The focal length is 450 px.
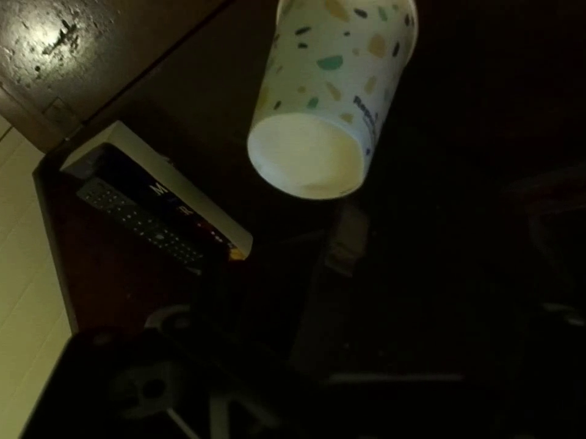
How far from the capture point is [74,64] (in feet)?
1.221

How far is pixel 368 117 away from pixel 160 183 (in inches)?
10.67

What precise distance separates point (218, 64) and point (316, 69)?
146 mm

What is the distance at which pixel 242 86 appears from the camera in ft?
1.132

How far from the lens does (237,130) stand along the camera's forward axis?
0.386 metres

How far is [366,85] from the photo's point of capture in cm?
21.7

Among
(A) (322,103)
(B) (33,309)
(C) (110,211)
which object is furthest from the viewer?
(B) (33,309)

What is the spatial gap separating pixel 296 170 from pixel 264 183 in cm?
20.6

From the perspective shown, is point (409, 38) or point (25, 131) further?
point (25, 131)

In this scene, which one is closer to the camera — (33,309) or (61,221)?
(61,221)

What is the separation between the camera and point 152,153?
43.4 cm

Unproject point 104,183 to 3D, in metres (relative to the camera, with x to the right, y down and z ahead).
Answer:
(-0.177, -0.033, 0.408)

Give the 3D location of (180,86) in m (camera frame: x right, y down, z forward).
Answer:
(-0.092, -0.109, 0.360)

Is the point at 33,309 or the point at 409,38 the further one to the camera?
the point at 33,309

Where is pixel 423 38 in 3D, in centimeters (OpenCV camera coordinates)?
(7.9, -11.0, 27.9)

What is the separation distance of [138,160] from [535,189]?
1.099 ft

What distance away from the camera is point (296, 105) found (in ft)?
0.672

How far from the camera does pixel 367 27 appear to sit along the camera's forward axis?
22.8 cm

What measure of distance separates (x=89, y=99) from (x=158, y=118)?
6.8cm

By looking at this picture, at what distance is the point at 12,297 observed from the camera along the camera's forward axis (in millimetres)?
834

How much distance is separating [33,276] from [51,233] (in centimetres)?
46.8

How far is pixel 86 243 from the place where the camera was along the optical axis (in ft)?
1.678

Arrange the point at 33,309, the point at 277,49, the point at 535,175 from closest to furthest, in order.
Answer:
the point at 277,49
the point at 535,175
the point at 33,309
